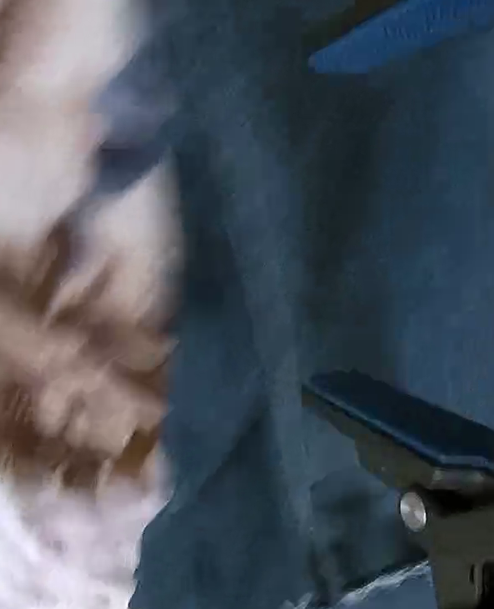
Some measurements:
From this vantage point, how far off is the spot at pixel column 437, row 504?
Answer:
Close to 7.7 cm.
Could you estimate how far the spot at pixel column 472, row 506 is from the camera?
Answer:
About 6.9 cm.
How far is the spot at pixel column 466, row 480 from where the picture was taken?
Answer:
About 7.3 cm.
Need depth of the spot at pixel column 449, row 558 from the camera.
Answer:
Around 7.2 cm.
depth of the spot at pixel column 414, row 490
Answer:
Depth: 8.2 cm.
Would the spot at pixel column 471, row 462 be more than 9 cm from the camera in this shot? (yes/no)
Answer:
no
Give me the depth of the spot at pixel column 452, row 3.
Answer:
I'd say 7.0 cm.
